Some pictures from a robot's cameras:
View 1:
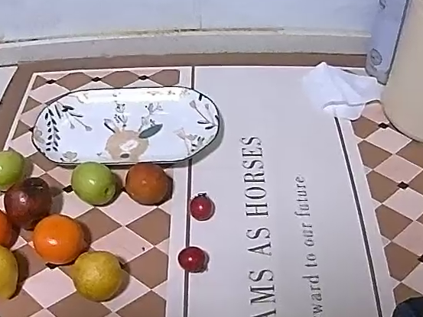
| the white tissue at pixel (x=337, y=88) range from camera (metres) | 0.734 |
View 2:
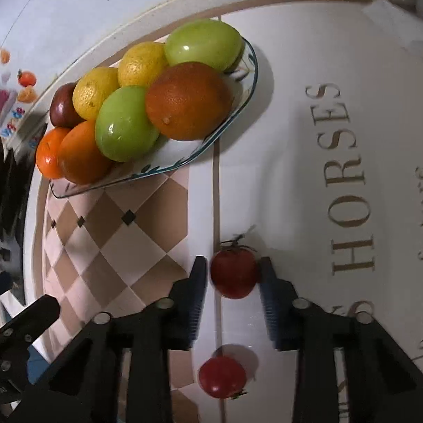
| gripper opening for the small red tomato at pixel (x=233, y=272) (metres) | 0.027 |
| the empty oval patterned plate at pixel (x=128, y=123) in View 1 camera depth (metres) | 0.701 |
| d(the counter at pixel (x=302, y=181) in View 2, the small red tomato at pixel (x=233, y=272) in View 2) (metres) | 0.070 |
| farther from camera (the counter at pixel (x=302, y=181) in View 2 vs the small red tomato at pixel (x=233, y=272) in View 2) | counter |
